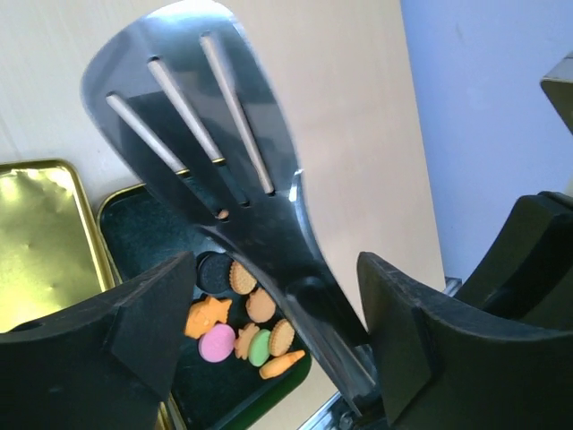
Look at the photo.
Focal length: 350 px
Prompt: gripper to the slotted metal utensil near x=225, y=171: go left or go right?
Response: Left.

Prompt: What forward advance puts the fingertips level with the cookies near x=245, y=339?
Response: Approx. 69 millimeters.

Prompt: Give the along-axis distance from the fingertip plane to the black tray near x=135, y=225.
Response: Approx. 135 millimeters.

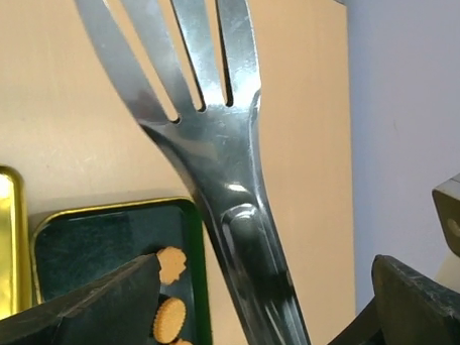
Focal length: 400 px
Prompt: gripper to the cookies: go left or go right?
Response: Left.

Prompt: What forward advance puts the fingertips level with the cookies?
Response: Approx. 105 millimeters.

